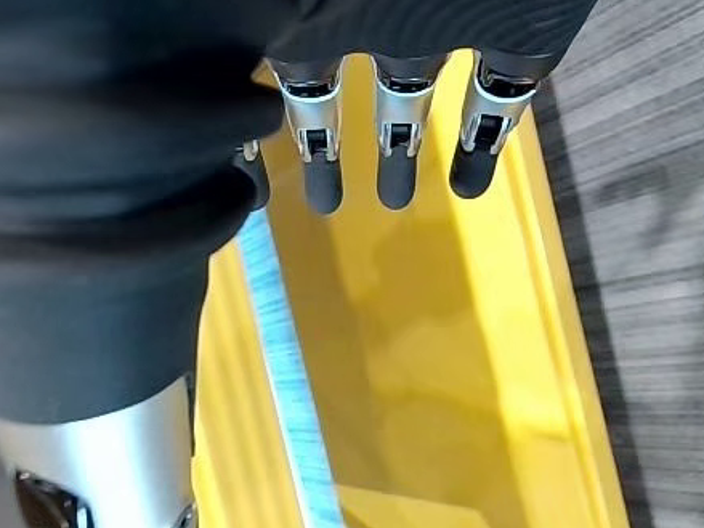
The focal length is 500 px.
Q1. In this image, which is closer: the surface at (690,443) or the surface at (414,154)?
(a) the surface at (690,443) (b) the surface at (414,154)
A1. b

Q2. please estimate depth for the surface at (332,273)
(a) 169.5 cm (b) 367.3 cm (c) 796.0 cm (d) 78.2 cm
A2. d

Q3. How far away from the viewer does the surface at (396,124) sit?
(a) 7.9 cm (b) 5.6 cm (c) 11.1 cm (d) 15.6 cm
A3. d

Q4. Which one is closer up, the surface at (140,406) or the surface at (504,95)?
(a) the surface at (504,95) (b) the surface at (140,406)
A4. b

